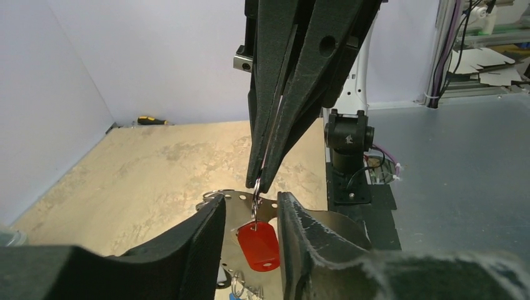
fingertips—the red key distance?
0.03m.
